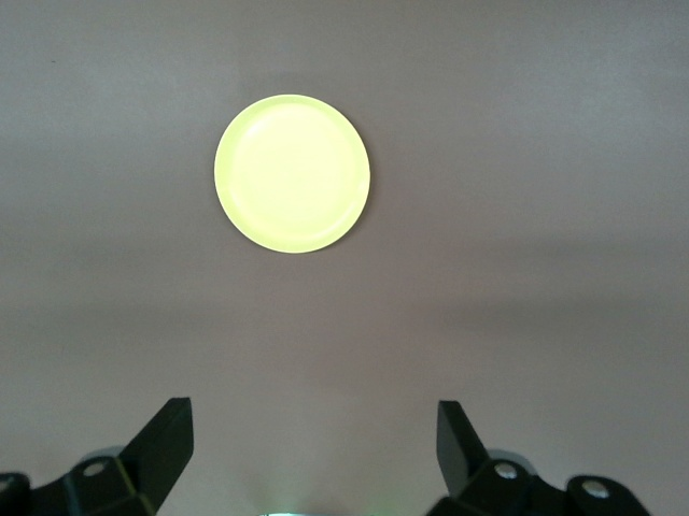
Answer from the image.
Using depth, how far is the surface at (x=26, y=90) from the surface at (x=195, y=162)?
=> 216 millimeters
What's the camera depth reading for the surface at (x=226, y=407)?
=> 587 millimeters
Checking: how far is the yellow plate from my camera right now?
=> 502 millimeters
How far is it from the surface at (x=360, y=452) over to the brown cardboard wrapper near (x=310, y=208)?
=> no brown cardboard wrapper in this image
